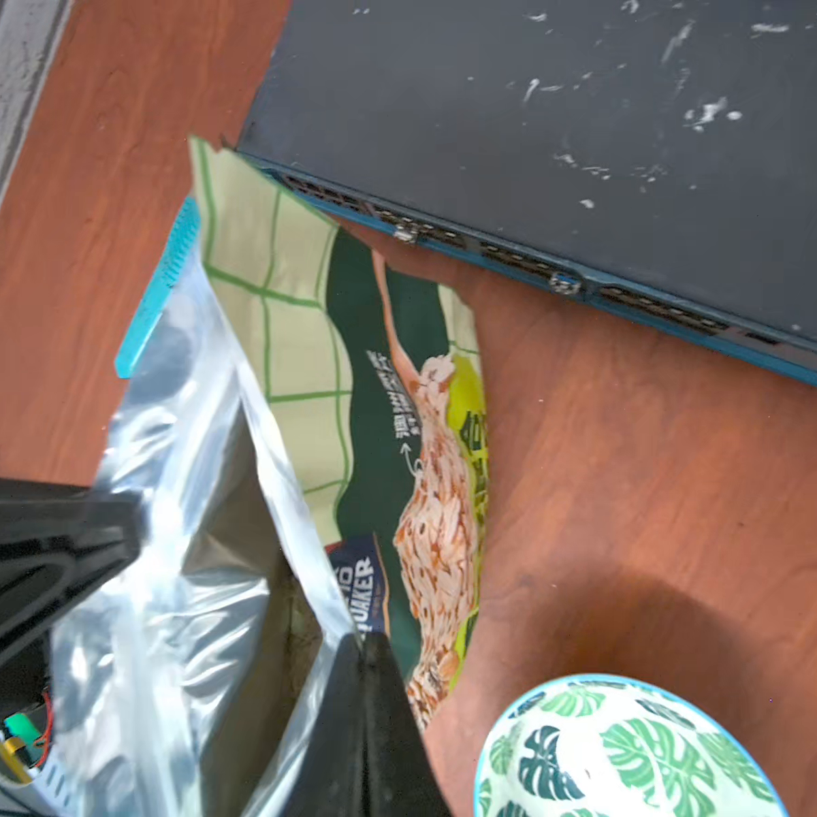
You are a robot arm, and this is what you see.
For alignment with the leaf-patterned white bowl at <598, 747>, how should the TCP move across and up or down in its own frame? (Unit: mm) Go 117 millimeters to the right and 165 millimeters down.
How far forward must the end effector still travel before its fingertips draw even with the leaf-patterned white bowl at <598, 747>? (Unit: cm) Still 7.5 centimeters.
